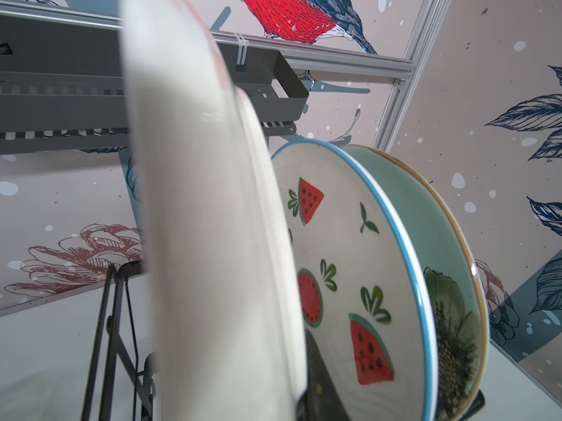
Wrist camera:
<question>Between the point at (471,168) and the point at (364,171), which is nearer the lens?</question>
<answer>The point at (364,171).</answer>
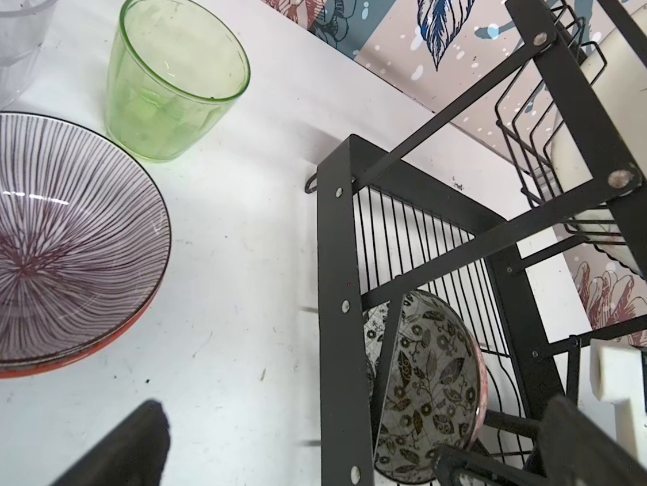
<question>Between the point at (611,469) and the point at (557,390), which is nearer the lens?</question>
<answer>The point at (611,469).</answer>
